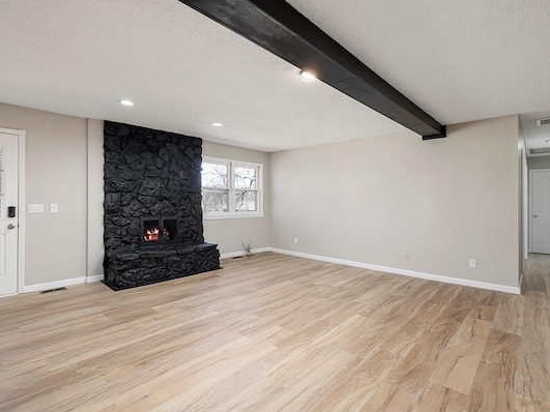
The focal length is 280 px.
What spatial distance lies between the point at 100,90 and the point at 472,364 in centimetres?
433

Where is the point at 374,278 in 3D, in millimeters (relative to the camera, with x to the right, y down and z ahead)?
(1592, 1171, 4630)

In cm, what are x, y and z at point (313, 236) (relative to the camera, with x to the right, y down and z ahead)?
(82, 66, 620)

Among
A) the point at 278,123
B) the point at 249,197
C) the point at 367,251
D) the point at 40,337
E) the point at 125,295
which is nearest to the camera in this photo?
the point at 40,337

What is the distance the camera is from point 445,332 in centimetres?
276

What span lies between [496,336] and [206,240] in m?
4.67

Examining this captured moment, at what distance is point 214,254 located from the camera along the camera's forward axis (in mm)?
5111

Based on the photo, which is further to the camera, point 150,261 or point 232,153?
point 232,153

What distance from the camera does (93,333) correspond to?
2623mm

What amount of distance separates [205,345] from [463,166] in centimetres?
433

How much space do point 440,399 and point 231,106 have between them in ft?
11.3

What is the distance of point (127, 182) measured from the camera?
15.0ft

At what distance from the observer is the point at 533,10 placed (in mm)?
1784

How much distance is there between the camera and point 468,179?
4.31 metres

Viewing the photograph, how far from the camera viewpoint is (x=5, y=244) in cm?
356

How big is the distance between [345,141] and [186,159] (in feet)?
10.2

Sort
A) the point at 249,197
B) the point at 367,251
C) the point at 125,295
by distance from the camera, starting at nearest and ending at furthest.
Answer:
the point at 125,295 < the point at 367,251 < the point at 249,197

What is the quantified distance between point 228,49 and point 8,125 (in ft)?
11.1

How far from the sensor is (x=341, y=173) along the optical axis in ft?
18.8

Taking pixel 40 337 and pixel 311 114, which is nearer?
pixel 40 337

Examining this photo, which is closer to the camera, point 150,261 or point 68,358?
point 68,358

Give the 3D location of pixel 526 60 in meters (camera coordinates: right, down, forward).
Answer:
(2.10, -1.22, 2.40)

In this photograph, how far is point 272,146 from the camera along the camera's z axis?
244 inches
